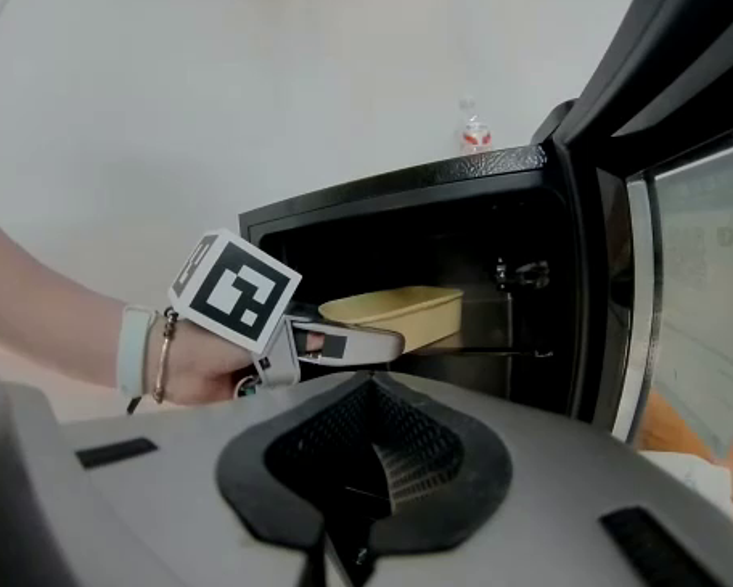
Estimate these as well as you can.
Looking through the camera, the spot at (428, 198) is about 19 centimetres away.
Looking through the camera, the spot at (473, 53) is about 37 centimetres away.
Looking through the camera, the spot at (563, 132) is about 10 centimetres away.
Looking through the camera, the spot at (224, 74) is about 52 centimetres away.
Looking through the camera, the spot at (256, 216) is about 28 centimetres away.
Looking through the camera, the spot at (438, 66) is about 43 centimetres away.
